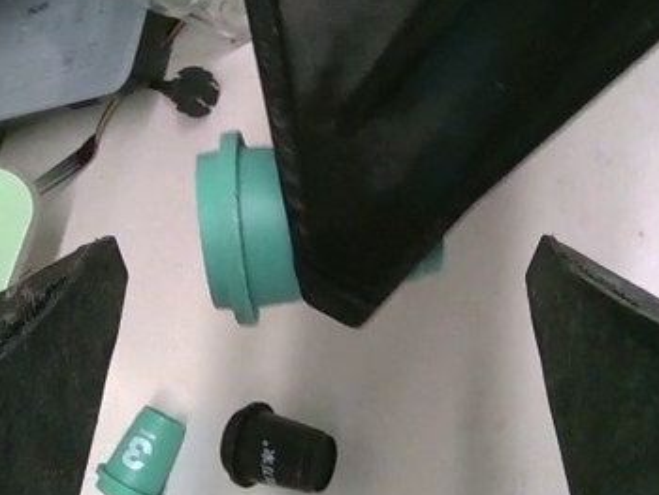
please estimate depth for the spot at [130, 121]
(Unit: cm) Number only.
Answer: 49.5
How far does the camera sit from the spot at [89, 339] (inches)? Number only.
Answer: 5.0
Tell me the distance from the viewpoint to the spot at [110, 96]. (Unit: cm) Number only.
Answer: 44.1
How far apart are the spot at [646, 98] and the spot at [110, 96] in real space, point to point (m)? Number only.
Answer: 0.302
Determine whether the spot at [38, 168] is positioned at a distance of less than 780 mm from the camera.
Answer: Yes.
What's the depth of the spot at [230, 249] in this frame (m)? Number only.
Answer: 0.129
